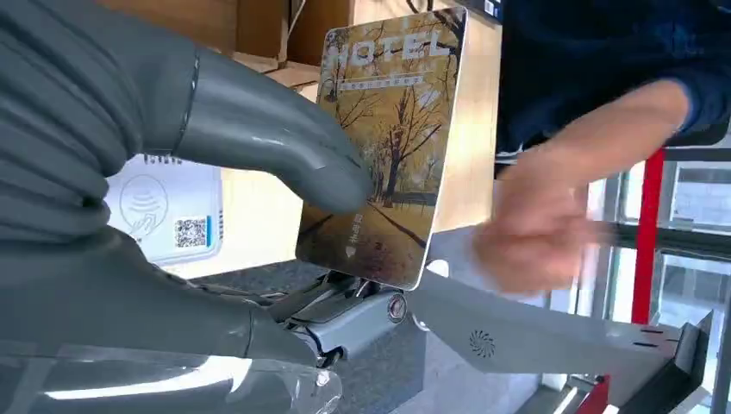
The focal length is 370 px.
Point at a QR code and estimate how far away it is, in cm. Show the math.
Pixel: (191, 228)
Endpoints: (190, 219), (192, 247)
Size in pixels = √((192 − 190)² + (247 − 219)²) = 28 px
Real size ≈ 1.9 cm
Depth = focal length × real size ÷ size in pixels = 370 × 1.9 ÷ 28 = 25.1 cm
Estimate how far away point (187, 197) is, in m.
0.245
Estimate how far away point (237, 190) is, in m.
0.302
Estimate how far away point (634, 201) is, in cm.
355.2
